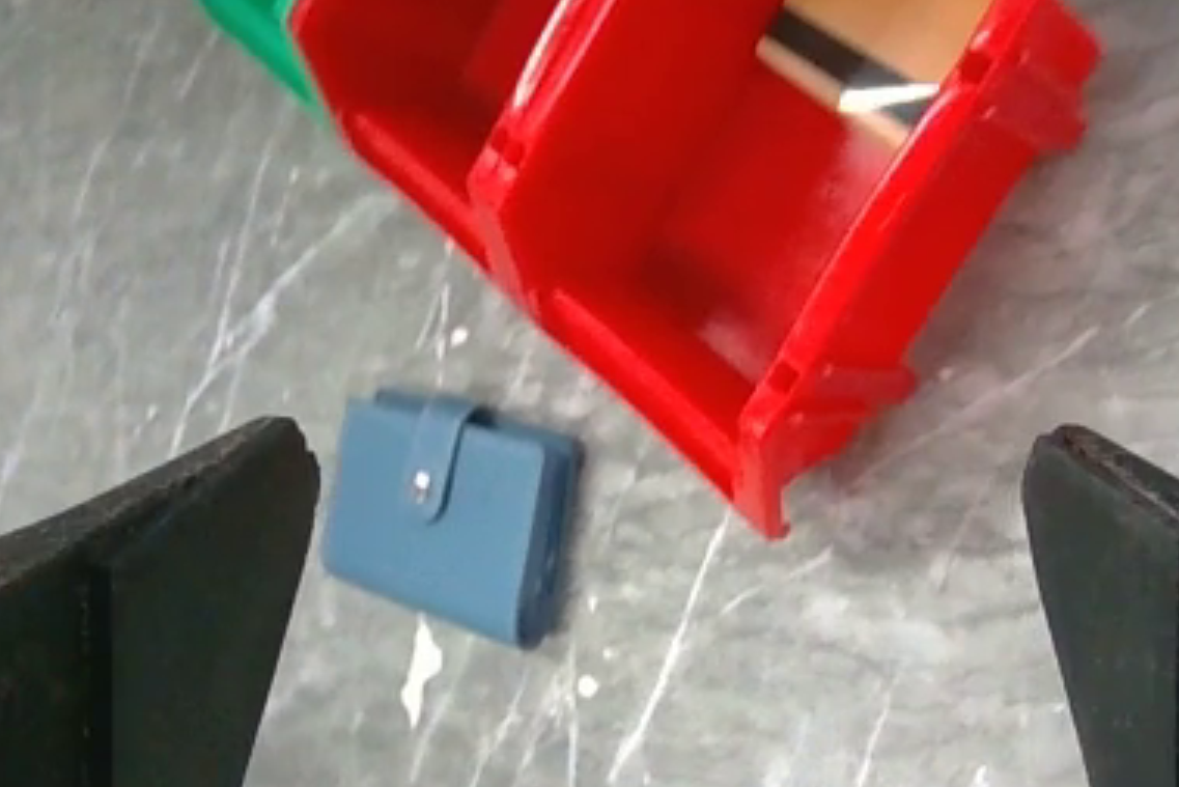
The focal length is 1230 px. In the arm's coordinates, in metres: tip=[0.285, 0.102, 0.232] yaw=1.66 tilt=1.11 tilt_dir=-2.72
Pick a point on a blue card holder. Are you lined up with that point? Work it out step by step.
Blue card holder: pixel (452, 493)
Going straight down, the gripper lands at: (1155, 447)
Error right in the image ≈ -0.243 m
Error up in the image ≈ -0.016 m
Image right, in the arm's axes = (cos(yaw), sin(yaw)) = (cos(1.66), sin(1.66)) = (-0.089, 0.996)
Image up, in the arm's axes = (-sin(yaw), cos(yaw)) = (-0.996, -0.089)
Move = error right × image right + error up × image up = -0.243 × (-0.089, 0.996) + (-0.016) × (-0.996, -0.089) = (0.038, -0.241) m
Goal = tip + move = (0.285, 0.102) + (0.038, -0.241) = (0.323, -0.139) m
Distance to move = √(0.038² + (-0.241)²) = 0.244 m
Lined up (within 0.02 m)? 0.244 ≥ 0.02, so no
